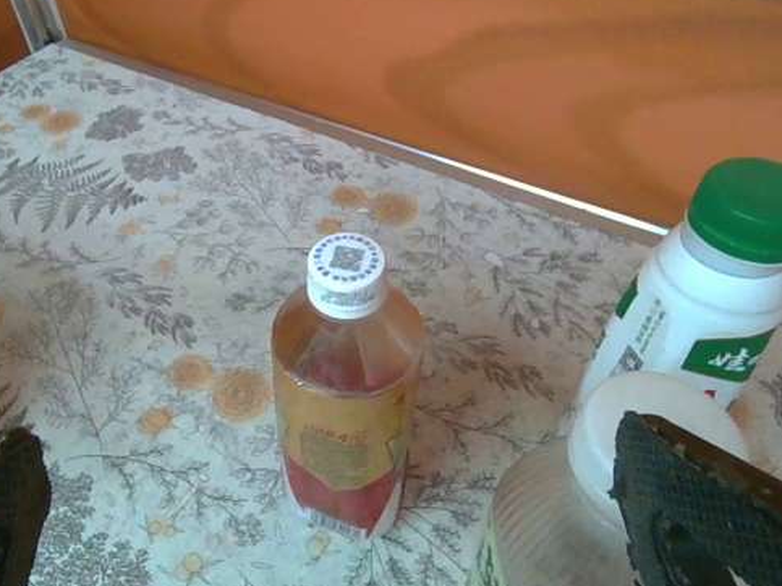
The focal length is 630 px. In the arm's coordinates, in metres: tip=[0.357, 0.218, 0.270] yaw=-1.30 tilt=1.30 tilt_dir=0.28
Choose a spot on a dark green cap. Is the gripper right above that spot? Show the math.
Dark green cap: pixel (756, 206)
Going straight down, the gripper lands: below the image
Error right in the image ≈ 0.148 m
Error up in the image ≈ 0.117 m
Image right, in the arm's axes = (cos(yaw), sin(yaw)) = (cos(-1.30), sin(-1.30)) = (0.267, -0.964)
Image up, in the arm's axes = (-sin(yaw), cos(yaw)) = (0.964, 0.267)
Move = error right × image right + error up × image up = 0.148 × (0.267, -0.964) + 0.117 × (0.964, 0.267) = (0.152, -0.111) m
Target = tip + move = (0.357, 0.218) + (0.152, -0.111) = (0.509, 0.107) m
Distance to move = √(0.152² + (-0.111)²) = 0.188 m
Lined up (within 0.02 m)? 0.188 ≥ 0.02, so no
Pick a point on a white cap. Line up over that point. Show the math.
White cap: pixel (347, 274)
Going straight down, the gripper lands: below the image
Error right in the image ≈ 0.006 m
Error up in the image ≈ 0.110 m
Image right, in the arm's axes = (cos(yaw), sin(yaw)) = (cos(-1.30), sin(-1.30)) = (0.267, -0.964)
Image up, in the arm's axes = (-sin(yaw), cos(yaw)) = (0.964, 0.267)
Move = error right × image right + error up × image up = 0.006 × (0.267, -0.964) + 0.110 × (0.964, 0.267) = (0.108, 0.024) m
Target = tip + move = (0.357, 0.218) + (0.108, 0.024) = (0.465, 0.242) m
Distance to move = √(0.108² + 0.024²) = 0.111 m
Lined up before the move (within 0.02 m)? 0.111 ≥ 0.02, so no
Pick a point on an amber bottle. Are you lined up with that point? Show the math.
Amber bottle: pixel (345, 413)
Going straight down, the gripper lands: below the image
Error right in the image ≈ 0.003 m
Error up in the image ≈ 0.088 m
Image right, in the arm's axes = (cos(yaw), sin(yaw)) = (cos(-1.30), sin(-1.30)) = (0.267, -0.964)
Image up, in the arm's axes = (-sin(yaw), cos(yaw)) = (0.964, 0.267)
Move = error right × image right + error up × image up = 0.003 × (0.267, -0.964) + 0.088 × (0.964, 0.267) = (0.086, 0.021) m
Target = tip + move = (0.357, 0.218) + (0.086, 0.021) = (0.443, 0.239) m
Distance to move = √(0.086² + 0.021²) = 0.089 m
Lined up (within 0.02 m)? 0.089 ≥ 0.02, so no
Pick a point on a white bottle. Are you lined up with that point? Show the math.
White bottle: pixel (685, 316)
Going straight down, the gripper lands: below the image
Error right in the image ≈ 0.136 m
Error up in the image ≈ 0.109 m
Image right, in the arm's axes = (cos(yaw), sin(yaw)) = (cos(-1.30), sin(-1.30)) = (0.267, -0.964)
Image up, in the arm's axes = (-sin(yaw), cos(yaw)) = (0.964, 0.267)
Move = error right × image right + error up × image up = 0.136 × (0.267, -0.964) + 0.109 × (0.964, 0.267) = (0.141, -0.102) m
Target = tip + move = (0.357, 0.218) + (0.141, -0.102) = (0.498, 0.116) m
Distance to move = √(0.141² + (-0.102)²) = 0.174 m
Lined up (within 0.02 m)? 0.174 ≥ 0.02, so no
